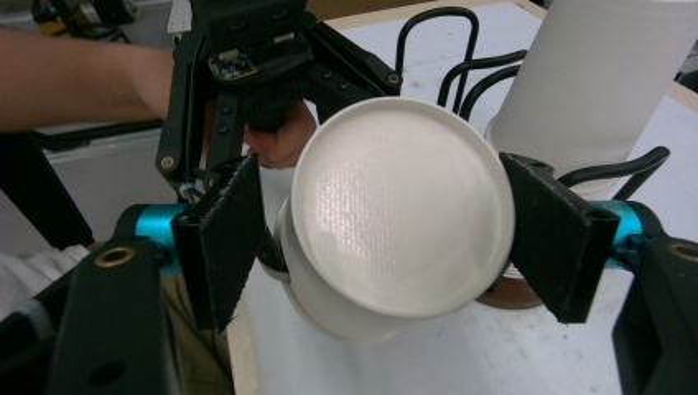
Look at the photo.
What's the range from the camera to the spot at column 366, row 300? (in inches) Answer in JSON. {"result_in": 3.1}
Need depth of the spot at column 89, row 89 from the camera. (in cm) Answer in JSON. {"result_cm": 26.8}
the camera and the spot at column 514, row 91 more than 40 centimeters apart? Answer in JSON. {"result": false}
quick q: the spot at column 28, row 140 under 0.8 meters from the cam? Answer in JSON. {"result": true}
